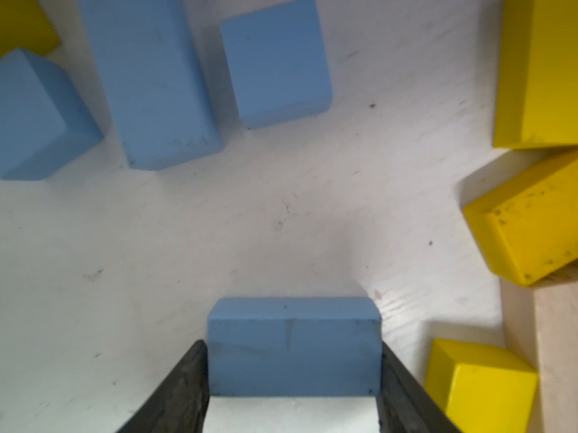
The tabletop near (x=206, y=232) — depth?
About 10 centimetres.
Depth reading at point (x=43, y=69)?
About 8 centimetres.
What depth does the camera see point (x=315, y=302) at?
About 9 centimetres.
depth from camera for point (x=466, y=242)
About 9 centimetres.
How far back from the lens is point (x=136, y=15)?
About 8 centimetres.
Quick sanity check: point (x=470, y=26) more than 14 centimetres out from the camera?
No.
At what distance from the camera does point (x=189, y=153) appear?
About 9 centimetres.
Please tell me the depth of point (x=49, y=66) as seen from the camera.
About 9 centimetres.
